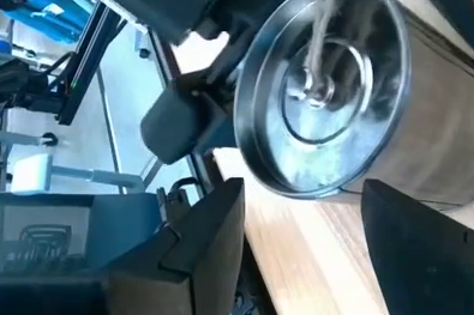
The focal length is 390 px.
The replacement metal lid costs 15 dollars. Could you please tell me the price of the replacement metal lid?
15 dollars
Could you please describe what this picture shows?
A robot gripper's dark jaws are open over a table beside a tilted, shiny round metal object, with equipment and a pale floor in the background.
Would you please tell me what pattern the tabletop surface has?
Light wood grain
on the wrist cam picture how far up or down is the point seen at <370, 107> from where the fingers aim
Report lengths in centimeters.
It's 2.0 cm up.
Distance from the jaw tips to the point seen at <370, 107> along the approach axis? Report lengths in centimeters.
2.0 cm ahead.
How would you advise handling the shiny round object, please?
Grip its rim gently and steadily
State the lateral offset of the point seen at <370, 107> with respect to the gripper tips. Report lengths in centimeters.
2.0 cm to the right.
